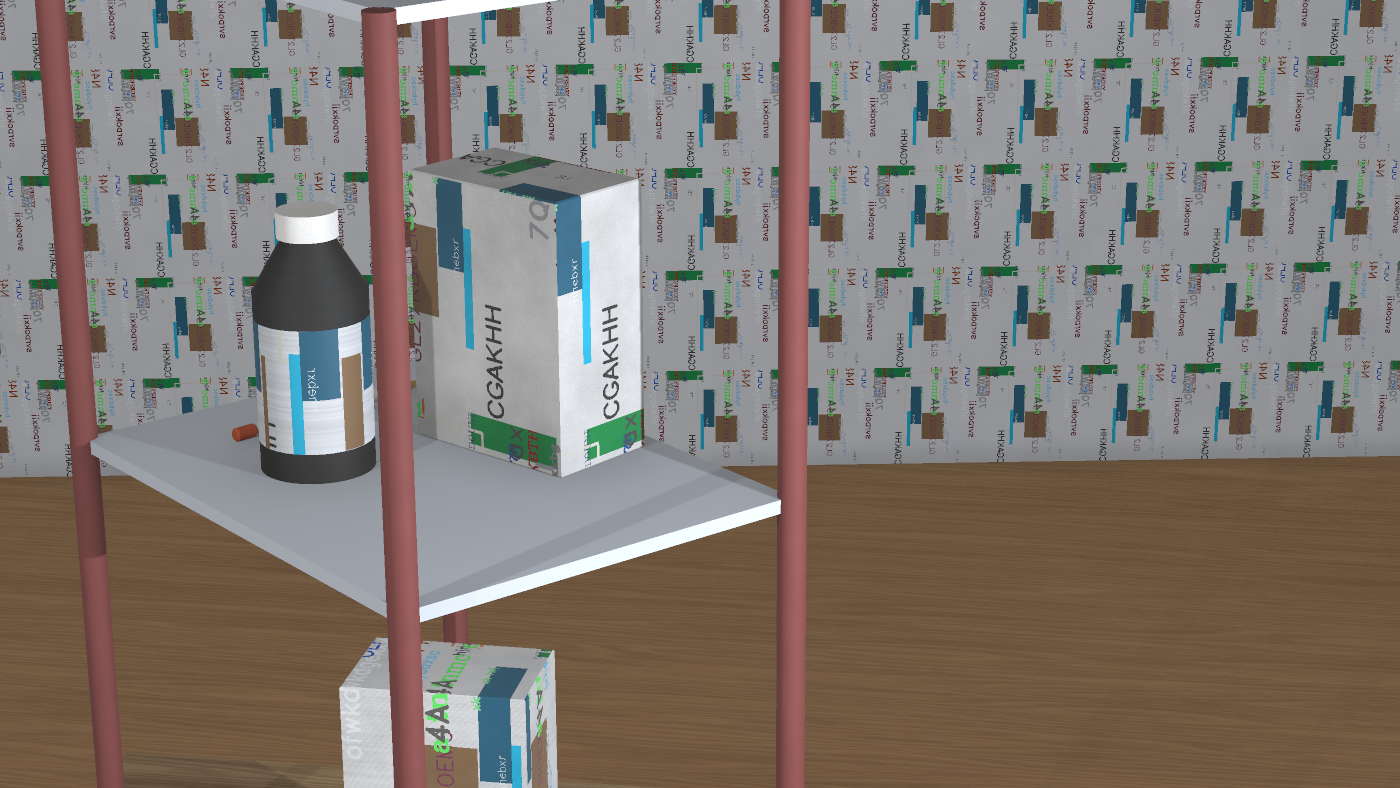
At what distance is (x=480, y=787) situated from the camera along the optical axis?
56.40 inches

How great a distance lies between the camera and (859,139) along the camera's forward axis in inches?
164.53

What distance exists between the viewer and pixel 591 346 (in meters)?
1.38

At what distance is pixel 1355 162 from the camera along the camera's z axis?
4.21 m

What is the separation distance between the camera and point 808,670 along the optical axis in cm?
362.2

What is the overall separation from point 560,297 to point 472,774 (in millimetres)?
251

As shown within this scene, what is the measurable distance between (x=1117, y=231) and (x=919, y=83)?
0.37 metres

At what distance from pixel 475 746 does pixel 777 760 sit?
0.497 feet

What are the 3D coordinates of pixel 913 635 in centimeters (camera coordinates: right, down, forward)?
(27.8, 31.4, 372.6)

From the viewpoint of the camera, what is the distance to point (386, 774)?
1.44m

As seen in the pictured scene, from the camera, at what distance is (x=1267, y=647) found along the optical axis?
12.087 feet

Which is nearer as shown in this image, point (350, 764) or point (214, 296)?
point (350, 764)

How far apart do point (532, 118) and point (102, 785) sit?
272.1cm

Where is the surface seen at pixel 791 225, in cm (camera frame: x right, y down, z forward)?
(4.2, -7.7, 131.2)

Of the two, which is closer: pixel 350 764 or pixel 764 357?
pixel 350 764

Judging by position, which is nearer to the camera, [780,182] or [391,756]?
[780,182]

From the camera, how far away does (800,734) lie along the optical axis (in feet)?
4.58

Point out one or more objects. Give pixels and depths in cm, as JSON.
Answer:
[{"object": "bottle", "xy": [313, 353], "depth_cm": 136.0}]
